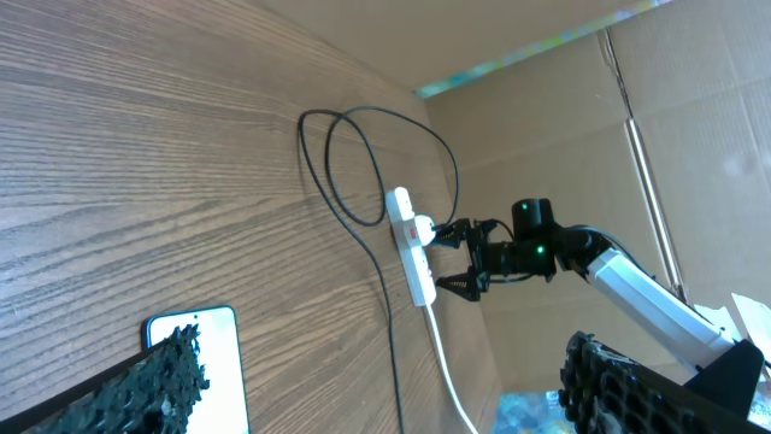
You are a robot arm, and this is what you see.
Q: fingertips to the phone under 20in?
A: yes
